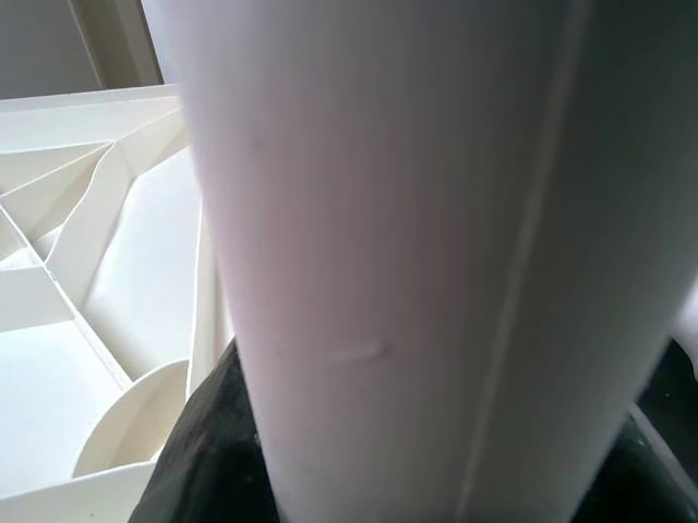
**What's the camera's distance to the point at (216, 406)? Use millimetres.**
63 millimetres

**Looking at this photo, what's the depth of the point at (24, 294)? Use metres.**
0.220 metres

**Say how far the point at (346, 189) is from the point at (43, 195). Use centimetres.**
33.3 centimetres

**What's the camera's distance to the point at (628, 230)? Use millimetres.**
46 millimetres

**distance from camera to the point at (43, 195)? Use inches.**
11.9 inches

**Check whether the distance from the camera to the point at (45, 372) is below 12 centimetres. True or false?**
False

